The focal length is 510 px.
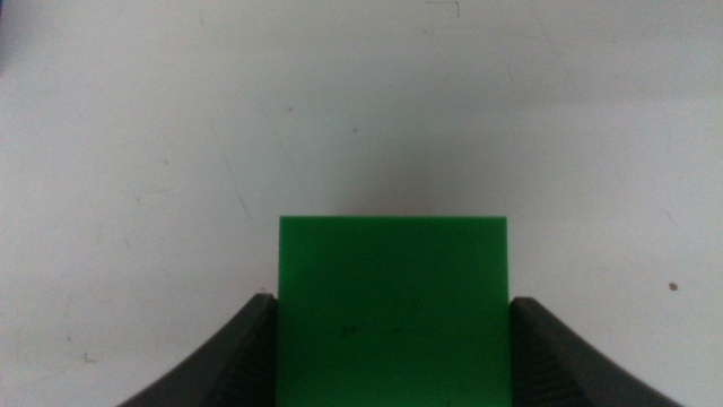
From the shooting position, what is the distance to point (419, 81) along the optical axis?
225 mm

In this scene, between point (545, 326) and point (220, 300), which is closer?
point (545, 326)

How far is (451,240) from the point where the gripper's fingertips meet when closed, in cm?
2.7

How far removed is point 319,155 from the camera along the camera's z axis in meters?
0.22

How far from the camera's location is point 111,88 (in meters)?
0.22

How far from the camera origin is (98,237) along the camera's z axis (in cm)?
21.1

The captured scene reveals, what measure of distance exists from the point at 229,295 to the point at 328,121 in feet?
0.27

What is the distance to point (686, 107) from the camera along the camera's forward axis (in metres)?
0.23

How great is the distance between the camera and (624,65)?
8.96 inches

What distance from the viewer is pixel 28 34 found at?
21.7 centimetres

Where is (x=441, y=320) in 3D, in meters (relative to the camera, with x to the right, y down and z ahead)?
(0.018, 0.026, 0.115)

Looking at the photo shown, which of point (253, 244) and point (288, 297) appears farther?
point (253, 244)

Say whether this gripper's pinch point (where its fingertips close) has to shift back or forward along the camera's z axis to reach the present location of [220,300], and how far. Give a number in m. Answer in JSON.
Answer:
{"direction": "forward", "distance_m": 0.093}

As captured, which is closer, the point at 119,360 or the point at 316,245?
the point at 316,245

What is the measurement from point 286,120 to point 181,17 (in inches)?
2.48

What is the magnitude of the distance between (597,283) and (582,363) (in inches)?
5.69

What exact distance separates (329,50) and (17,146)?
5.35 inches

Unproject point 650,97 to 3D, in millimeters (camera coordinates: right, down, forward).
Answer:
(127, -46, 226)

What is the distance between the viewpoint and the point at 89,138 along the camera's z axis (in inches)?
8.43

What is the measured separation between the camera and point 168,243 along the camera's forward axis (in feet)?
0.69

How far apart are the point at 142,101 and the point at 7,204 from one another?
6.9cm

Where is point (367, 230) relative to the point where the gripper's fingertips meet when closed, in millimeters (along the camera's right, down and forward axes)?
(-5, -25, 0)

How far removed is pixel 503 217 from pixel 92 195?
0.17m

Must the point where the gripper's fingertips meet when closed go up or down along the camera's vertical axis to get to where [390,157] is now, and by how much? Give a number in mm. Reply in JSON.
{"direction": "up", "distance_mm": 51}

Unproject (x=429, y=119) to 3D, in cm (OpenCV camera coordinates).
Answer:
(3.0, -3.6, 22.3)
